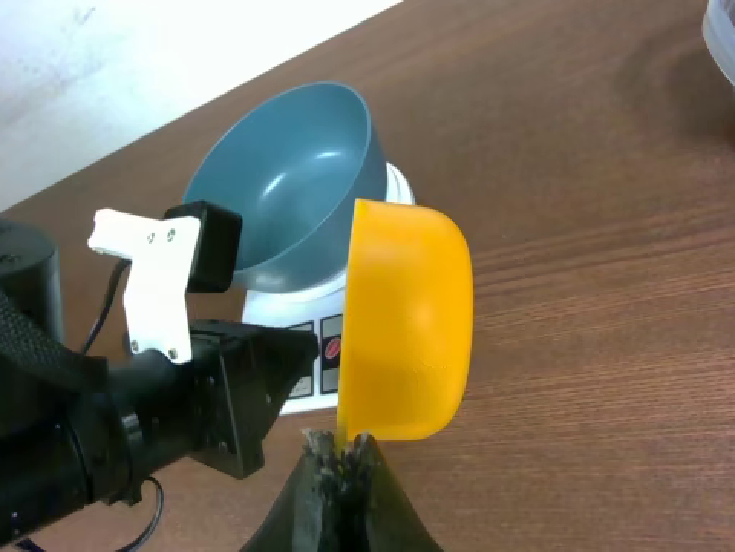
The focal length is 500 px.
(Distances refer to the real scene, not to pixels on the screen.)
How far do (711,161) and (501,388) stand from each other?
0.621 feet

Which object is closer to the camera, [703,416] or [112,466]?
[112,466]

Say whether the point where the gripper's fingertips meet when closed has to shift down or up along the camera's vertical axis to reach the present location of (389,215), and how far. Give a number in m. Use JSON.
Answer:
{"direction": "up", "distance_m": 0.048}

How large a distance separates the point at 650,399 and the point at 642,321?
0.146ft

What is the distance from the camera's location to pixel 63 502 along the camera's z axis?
0.605 ft

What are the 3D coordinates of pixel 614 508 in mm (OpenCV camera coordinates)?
(120, 113, 244)

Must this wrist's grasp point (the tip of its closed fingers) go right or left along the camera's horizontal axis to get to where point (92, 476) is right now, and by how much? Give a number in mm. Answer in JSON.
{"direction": "left", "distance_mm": 105}

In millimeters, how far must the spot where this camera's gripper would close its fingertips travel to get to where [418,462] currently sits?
223

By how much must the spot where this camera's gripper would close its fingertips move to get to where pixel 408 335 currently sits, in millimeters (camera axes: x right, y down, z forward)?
(12, -23, 8)

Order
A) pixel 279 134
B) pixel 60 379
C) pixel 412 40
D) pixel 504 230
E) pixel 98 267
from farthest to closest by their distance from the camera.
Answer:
pixel 98 267, pixel 412 40, pixel 279 134, pixel 504 230, pixel 60 379

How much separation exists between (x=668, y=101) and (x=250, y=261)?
32.4 centimetres

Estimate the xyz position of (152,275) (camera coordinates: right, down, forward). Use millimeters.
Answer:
(-103, 0, 234)

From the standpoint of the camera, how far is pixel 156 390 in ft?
0.718

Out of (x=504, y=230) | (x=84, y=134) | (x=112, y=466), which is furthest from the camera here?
(x=84, y=134)

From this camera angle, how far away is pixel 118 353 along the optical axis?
0.504m

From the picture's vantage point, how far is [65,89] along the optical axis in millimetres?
696

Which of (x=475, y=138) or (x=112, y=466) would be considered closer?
(x=112, y=466)

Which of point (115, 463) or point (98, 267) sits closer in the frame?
point (115, 463)

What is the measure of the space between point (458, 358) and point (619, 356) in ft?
0.690

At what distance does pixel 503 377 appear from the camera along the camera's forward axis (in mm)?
303

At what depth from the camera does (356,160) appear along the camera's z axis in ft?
1.298

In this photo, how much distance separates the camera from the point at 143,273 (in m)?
0.240

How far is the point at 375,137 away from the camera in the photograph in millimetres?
323

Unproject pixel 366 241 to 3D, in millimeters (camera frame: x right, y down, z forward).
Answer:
(0, -7, 105)

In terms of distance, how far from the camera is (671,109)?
340 mm

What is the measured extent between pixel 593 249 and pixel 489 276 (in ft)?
0.219

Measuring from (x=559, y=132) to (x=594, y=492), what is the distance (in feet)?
0.825
